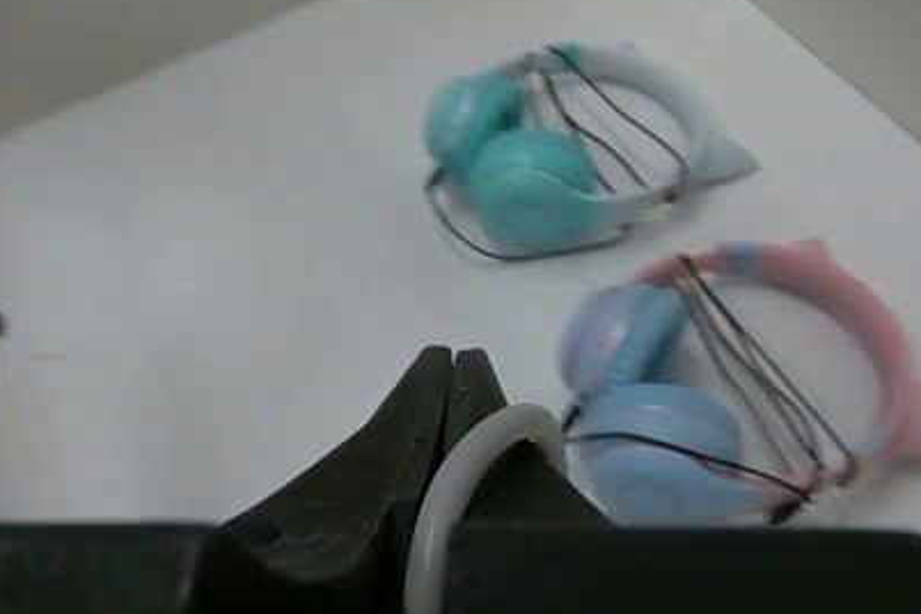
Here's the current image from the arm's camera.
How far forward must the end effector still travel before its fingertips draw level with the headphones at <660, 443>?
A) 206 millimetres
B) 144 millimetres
B)
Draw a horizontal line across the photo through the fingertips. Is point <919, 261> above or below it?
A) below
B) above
B)
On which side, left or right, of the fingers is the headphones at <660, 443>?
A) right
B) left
A)
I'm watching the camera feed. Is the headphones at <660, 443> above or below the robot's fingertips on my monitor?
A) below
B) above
A)
